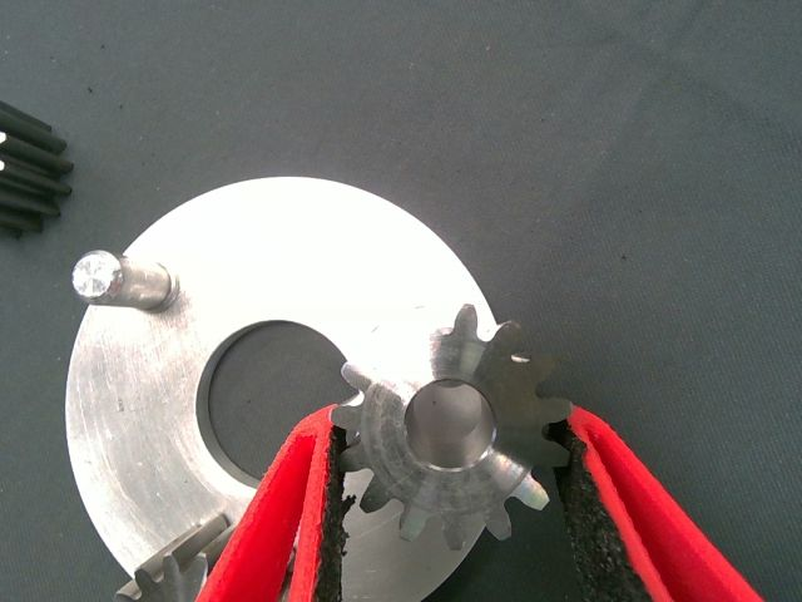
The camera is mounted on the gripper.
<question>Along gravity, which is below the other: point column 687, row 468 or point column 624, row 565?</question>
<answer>point column 687, row 468</answer>
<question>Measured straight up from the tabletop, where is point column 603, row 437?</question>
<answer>6.0 cm</answer>
